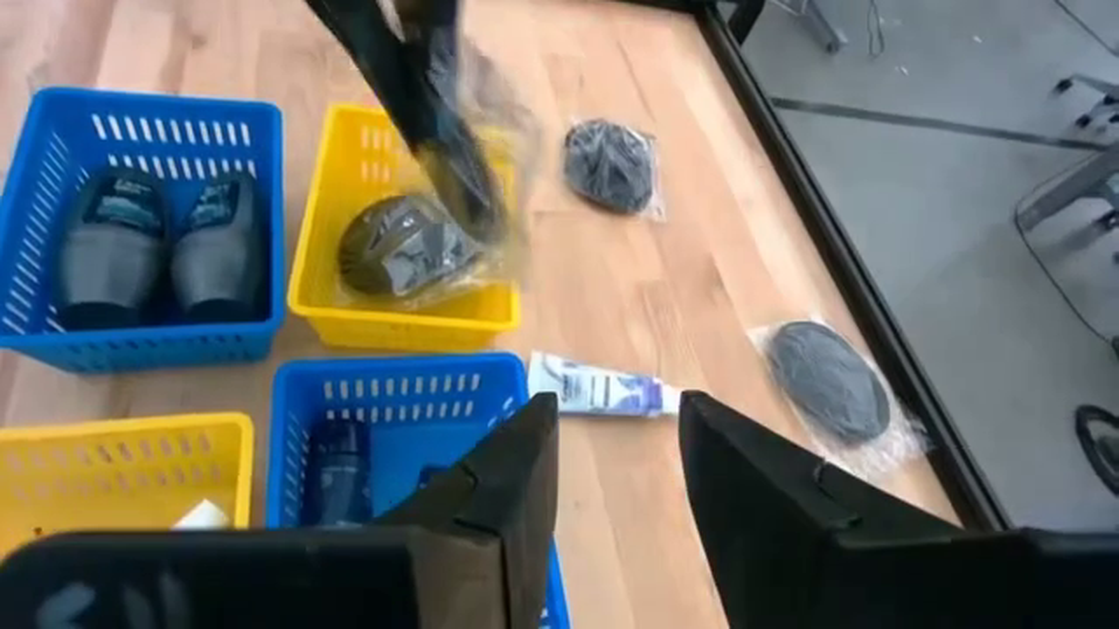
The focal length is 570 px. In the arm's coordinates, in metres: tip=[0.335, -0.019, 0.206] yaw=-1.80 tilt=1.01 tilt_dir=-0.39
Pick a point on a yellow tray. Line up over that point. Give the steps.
Yellow tray: at (327, 313)
Where the gripper would land: (475, 600)
Gap right in the picture ≈ -0.089 m
Gap up in the picture ≈ 0.108 m
Picture right, in the arm's axes = (cos(yaw), sin(yaw)) = (cos(-1.80), sin(-1.80)) = (-0.227, -0.974)
Picture up, in the arm's axes = (-sin(yaw), cos(yaw)) = (0.974, -0.227)
Move = gap right · picture right + gap up · picture up = -0.089 · (-0.227, -0.974) + 0.108 · (0.974, -0.227) = (0.125, 0.062) m
New position = tip + move = (0.335, -0.019) + (0.125, 0.062) = (0.460, 0.043) m
Length of the move = √(0.125² + 0.062²) = 0.140 m
Lined up to begin with (within 0.02 m)? 0.140 ≥ 0.02, so no
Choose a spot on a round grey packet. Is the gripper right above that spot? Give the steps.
Round grey packet: at (406, 245)
Where the gripper would land: (475, 600)
Gap right in the picture ≈ -0.063 m
Gap up in the picture ≈ 0.176 m
Picture right, in the arm's axes = (cos(yaw), sin(yaw)) = (cos(-1.80), sin(-1.80)) = (-0.227, -0.974)
Picture up, in the arm's axes = (-sin(yaw), cos(yaw)) = (0.974, -0.227)
Move = gap right · picture right + gap up · picture up = -0.063 · (-0.227, -0.974) + 0.176 · (0.974, -0.227) = (0.186, 0.021) m
New position = tip + move = (0.335, -0.019) + (0.186, 0.021) = (0.521, 0.002) m
Length of the move = √(0.186² + 0.021²) = 0.187 m
Lined up (within 0.02 m)? 0.187 ≥ 0.02, so no
